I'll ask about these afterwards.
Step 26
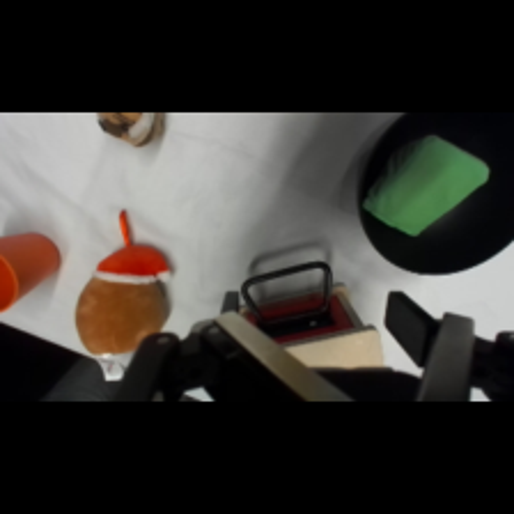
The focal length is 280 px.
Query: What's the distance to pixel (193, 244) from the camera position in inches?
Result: Around 13.9 in.
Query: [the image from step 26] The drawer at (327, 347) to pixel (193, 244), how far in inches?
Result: Around 7.9 in, point to point.
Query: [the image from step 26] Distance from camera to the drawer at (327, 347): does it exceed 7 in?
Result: yes
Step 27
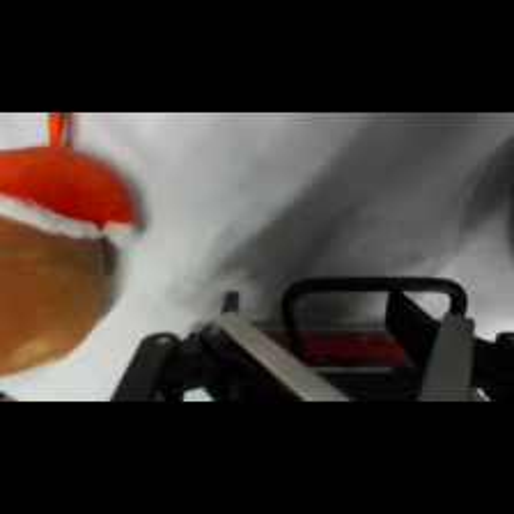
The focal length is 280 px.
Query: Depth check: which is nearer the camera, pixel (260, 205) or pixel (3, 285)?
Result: Pixel (3, 285) is closer.
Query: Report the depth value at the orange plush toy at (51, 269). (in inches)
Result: The camera is 5.3 in from the orange plush toy at (51, 269).
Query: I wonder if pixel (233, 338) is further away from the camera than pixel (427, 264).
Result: no
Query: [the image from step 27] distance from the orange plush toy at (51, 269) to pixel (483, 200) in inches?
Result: I'd say 10.3 in.
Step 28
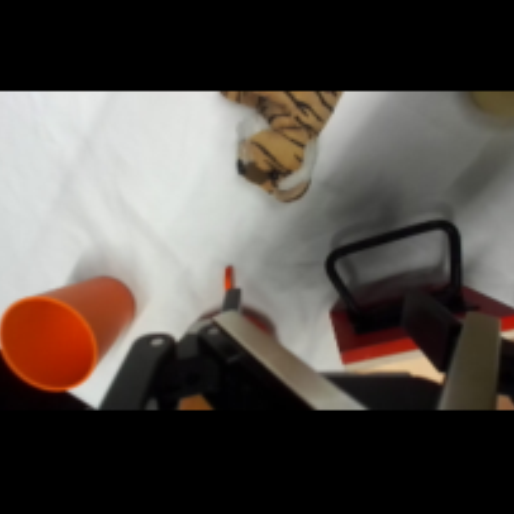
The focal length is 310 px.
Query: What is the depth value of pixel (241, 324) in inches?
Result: Around 4.2 in.
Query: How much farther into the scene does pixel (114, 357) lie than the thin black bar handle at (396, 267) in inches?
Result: Approximately 2.3 in.
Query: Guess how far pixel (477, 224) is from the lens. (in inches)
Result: Its depth is about 10.3 in.
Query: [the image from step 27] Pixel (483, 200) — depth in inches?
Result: Looks like 7.4 in.
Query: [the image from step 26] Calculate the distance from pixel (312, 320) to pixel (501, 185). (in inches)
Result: Best guess: 9.6 in.
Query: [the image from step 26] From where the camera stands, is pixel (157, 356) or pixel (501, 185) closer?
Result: It looks like pixel (157, 356) is nearer.
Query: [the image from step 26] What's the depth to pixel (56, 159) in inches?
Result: Close to 12.6 in.
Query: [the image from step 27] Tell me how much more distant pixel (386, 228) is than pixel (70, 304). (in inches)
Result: Around 1.8 in, I think.
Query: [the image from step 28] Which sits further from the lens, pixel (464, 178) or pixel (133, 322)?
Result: pixel (133, 322)
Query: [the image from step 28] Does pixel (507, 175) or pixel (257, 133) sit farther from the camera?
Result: Pixel (507, 175), it's more distant.
